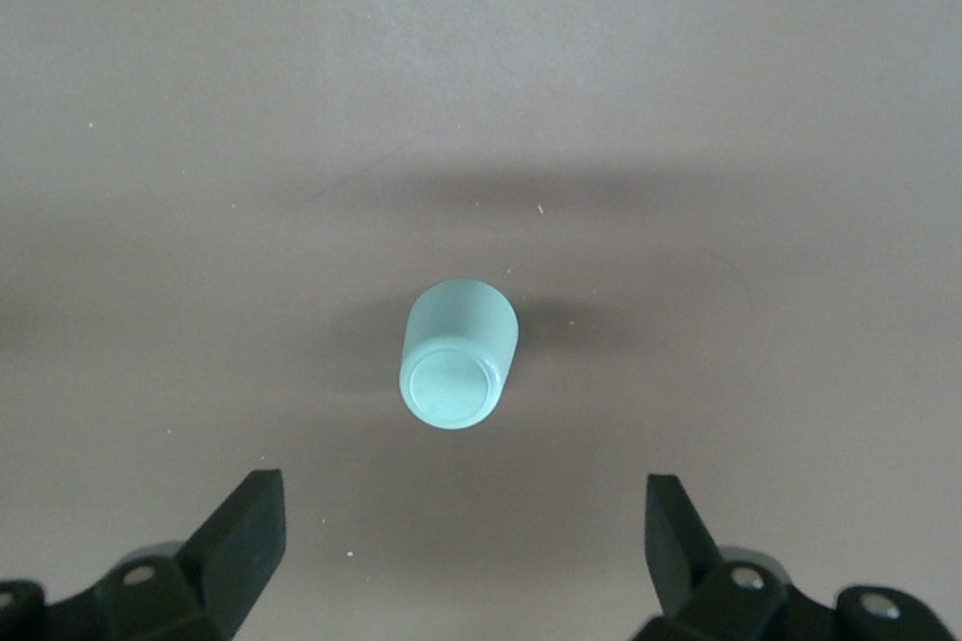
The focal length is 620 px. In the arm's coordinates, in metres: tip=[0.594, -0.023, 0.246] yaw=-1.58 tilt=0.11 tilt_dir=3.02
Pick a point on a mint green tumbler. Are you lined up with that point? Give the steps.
Mint green tumbler: at (461, 325)
Spot straight below the gripper: (497, 270)
Error right in the picture ≈ -0.019 m
Error up in the picture ≈ -0.018 m
Picture right, in the arm's axes = (cos(yaw), sin(yaw)) = (cos(-1.58), sin(-1.58)) = (-0.009, -1.000)
Picture up, in the arm's axes = (-sin(yaw), cos(yaw)) = (1.000, -0.009)
Move = error right * picture right + error up * picture up = -0.019 * (-0.009, -1.000) + (-0.018) * (1.000, -0.009) = (-0.018, 0.019) m
New position = tip + move = (0.594, -0.023) + (-0.018, 0.019) = (0.576, -0.004) m
Distance to move = sqrt((-0.018)^2 + 0.019^2) = 0.026 m
Lined up (within 0.02 m)? 0.026 >= 0.02, so no
